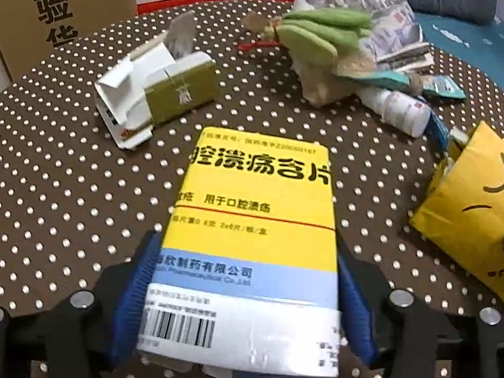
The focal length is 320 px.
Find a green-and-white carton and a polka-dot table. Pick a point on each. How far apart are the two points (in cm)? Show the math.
Green-and-white carton: at (153, 90), depth ≈ 18.6 cm
Polka-dot table: at (2, 223), depth ≈ 15.1 cm
Difference in the image plane ≈ 12.1 cm
Depth difference = 18.6 − 15.1 = 3.5 cm
Distance = √(difference in the image plane² + depth difference²) = √(12.1² + 3.5²) = 12.6 cm
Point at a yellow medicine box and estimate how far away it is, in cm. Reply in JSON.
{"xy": [253, 239], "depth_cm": 9.9}
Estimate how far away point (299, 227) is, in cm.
10.3
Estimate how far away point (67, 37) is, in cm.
82.3
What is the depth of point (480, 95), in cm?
25.5
